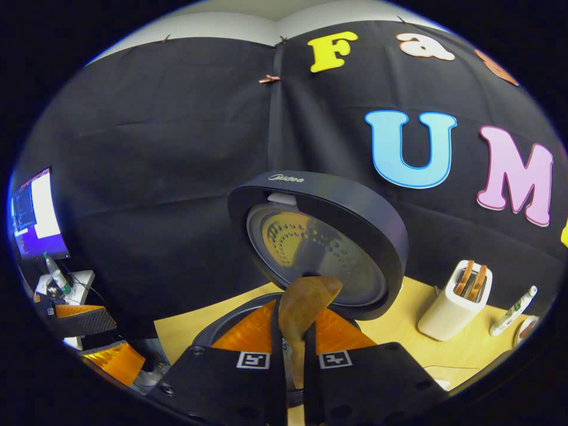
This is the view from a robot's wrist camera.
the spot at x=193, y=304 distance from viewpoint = 99.3 centimeters
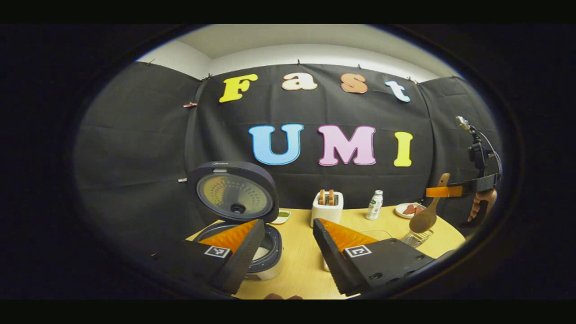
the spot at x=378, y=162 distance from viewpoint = 71.9 centimeters
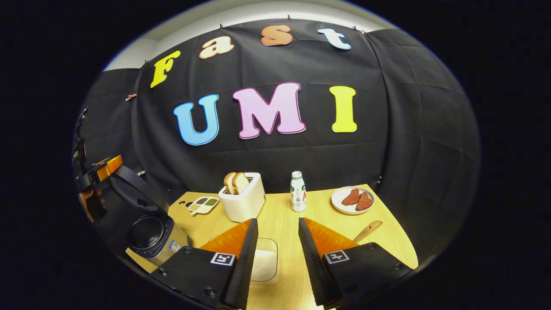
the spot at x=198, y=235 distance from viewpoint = 41.8 centimeters
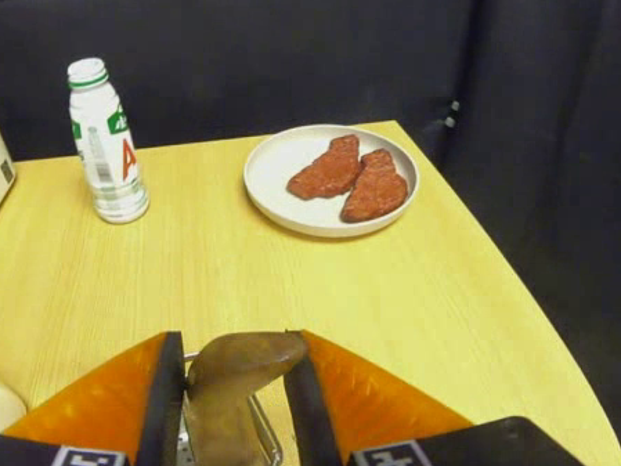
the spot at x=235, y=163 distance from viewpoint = 57.6 centimeters
